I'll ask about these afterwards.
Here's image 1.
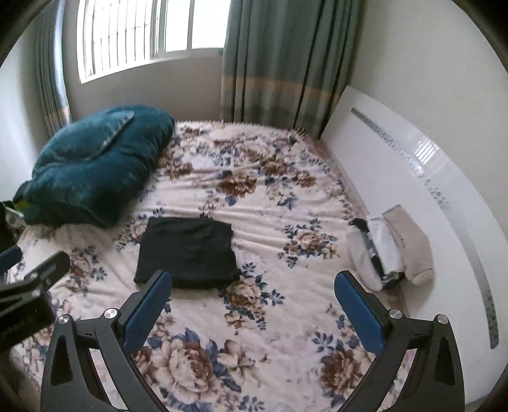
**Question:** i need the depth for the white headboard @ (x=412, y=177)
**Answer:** The camera sees the white headboard @ (x=412, y=177) at a depth of 23.0 inches.

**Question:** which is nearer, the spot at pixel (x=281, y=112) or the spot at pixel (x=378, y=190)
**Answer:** Between the spot at pixel (x=281, y=112) and the spot at pixel (x=378, y=190), the one more in the foreground is the spot at pixel (x=378, y=190).

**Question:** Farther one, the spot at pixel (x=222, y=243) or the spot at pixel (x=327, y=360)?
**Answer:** Comparing how far the spot at pixel (x=222, y=243) and the spot at pixel (x=327, y=360) are from the camera, the farther is the spot at pixel (x=222, y=243).

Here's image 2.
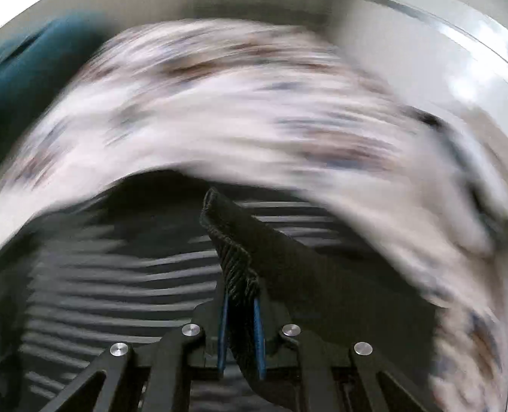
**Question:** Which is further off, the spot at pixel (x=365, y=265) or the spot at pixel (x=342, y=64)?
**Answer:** As for the spot at pixel (x=365, y=265) and the spot at pixel (x=342, y=64), the farther away is the spot at pixel (x=342, y=64).

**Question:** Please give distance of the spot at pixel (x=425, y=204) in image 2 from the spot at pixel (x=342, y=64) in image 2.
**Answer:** Going straight from the spot at pixel (x=425, y=204) in image 2 to the spot at pixel (x=342, y=64) in image 2 covers 10.1 inches.

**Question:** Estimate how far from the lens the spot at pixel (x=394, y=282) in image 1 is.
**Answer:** From where the picture was taken, the spot at pixel (x=394, y=282) in image 1 is about 20.0 inches away.

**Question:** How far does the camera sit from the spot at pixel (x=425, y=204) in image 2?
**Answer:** Along the camera's viewing axis, the spot at pixel (x=425, y=204) in image 2 is 6.8 inches out.

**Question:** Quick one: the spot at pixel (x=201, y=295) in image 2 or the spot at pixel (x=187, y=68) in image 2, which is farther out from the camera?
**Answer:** Depth comparison of the spot at pixel (x=187, y=68) in image 2 and the spot at pixel (x=201, y=295) in image 2: the farther is the spot at pixel (x=187, y=68) in image 2.

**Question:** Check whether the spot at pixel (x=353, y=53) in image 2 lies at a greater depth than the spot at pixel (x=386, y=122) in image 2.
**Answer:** yes

